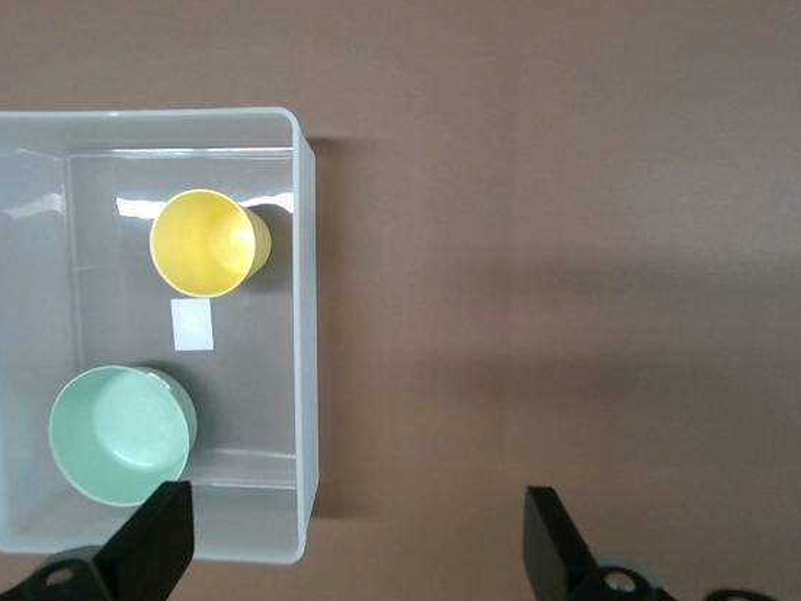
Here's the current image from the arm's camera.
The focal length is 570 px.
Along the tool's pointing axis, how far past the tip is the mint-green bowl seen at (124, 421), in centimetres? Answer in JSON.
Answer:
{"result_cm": 33.6}
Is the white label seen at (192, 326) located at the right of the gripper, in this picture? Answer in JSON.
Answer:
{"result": false}
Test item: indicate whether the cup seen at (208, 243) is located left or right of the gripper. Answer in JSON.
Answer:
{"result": "left"}
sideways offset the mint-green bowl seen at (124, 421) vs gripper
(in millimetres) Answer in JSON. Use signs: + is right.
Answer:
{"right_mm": -235}
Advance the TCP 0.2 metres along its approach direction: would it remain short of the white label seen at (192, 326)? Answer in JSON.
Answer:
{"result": true}
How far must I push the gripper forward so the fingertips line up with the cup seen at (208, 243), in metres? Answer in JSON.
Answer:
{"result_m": 0.322}
